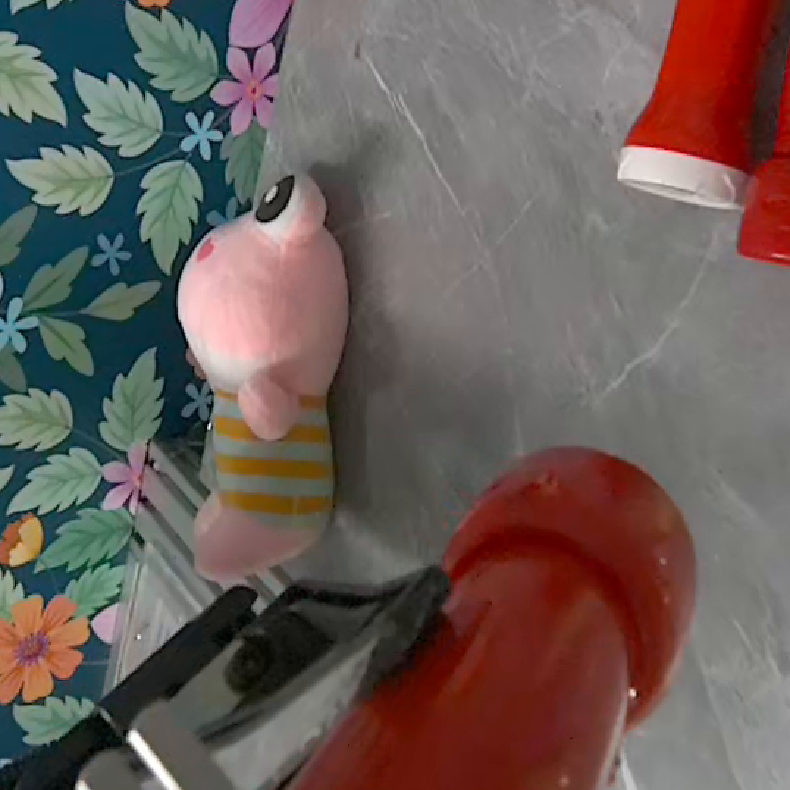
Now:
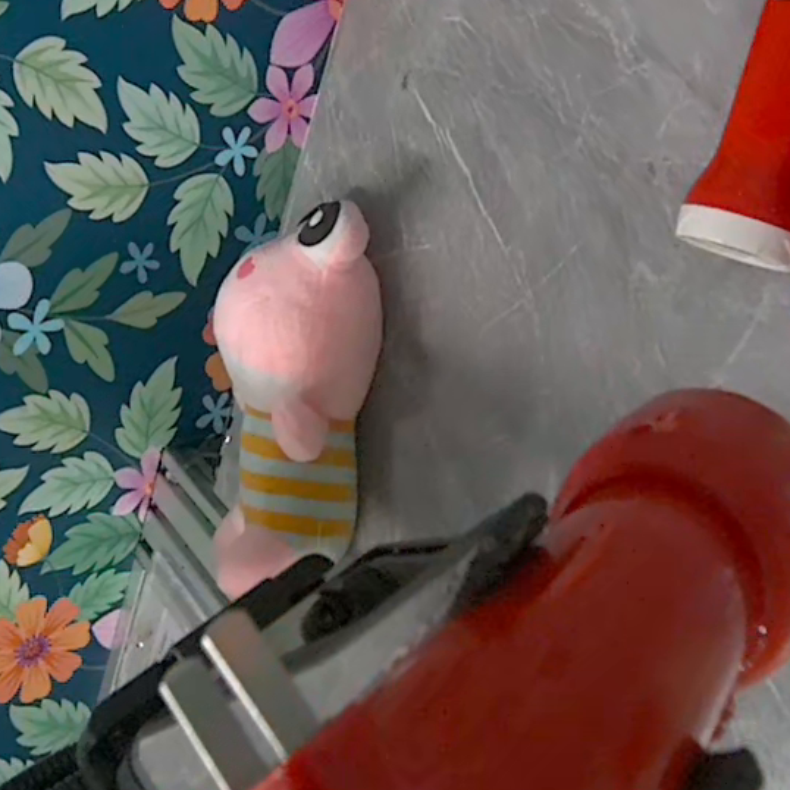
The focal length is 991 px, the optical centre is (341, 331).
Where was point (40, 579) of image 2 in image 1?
[34, 578]
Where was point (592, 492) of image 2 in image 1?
moved
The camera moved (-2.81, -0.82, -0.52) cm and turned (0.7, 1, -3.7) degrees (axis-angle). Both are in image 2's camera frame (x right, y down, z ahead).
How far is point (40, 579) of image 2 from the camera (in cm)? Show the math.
Same point in image 1: (34, 578)
Lens distortion: small, but non-square pixels can throw off triangulation
Estimated depth ≈ 73.0 cm
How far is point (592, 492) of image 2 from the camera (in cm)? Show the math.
Same point in image 1: it moved, so can't triangulate
Estimated depth ≈ 15.9 cm
